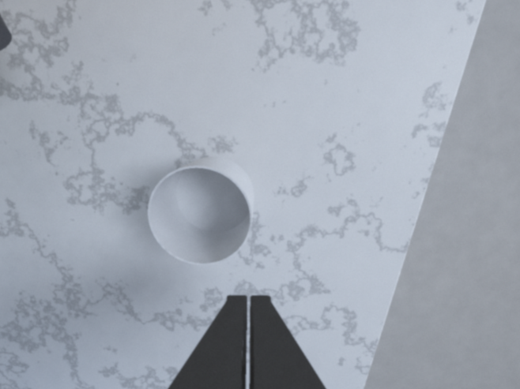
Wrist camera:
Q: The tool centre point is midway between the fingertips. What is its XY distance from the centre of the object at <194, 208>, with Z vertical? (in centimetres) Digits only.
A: 4.2
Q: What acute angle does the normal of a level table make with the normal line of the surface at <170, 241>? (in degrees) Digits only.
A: 89
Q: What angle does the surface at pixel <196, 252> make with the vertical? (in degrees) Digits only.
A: 1
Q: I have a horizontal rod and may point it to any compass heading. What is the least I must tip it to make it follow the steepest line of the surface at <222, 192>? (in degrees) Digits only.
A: 0
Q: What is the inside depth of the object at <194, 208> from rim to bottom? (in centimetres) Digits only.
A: 4.0
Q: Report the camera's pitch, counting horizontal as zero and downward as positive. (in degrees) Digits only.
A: 75
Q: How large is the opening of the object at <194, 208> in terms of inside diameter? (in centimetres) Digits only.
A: 5.2
